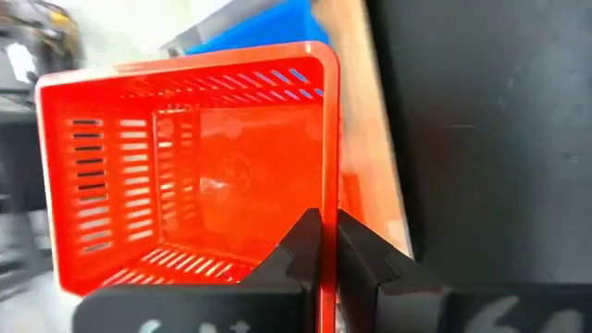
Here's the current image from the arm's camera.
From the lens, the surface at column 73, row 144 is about 17 cm away.
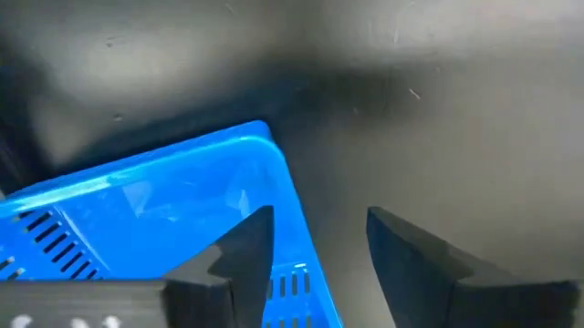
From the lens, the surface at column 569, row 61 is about 14 cm away.
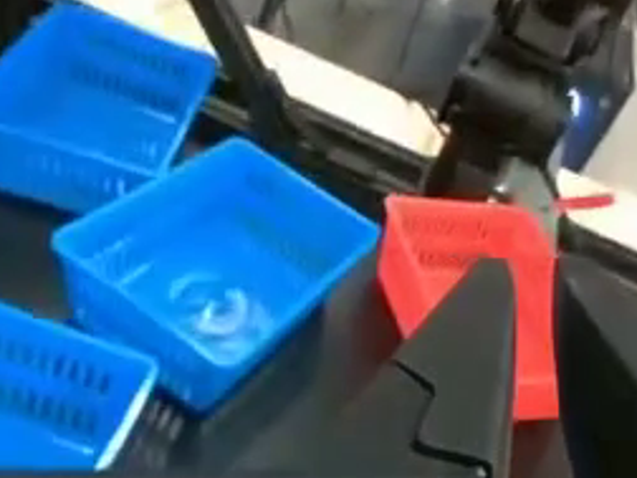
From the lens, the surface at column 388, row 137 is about 66 cm away.
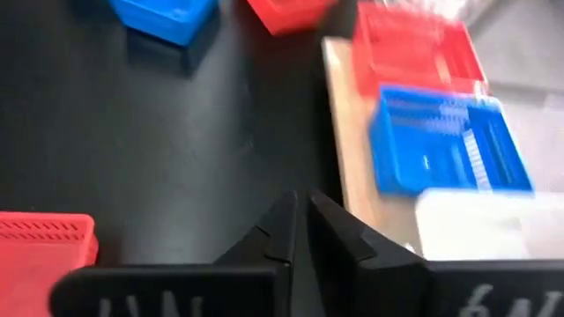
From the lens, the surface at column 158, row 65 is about 38 cm away.
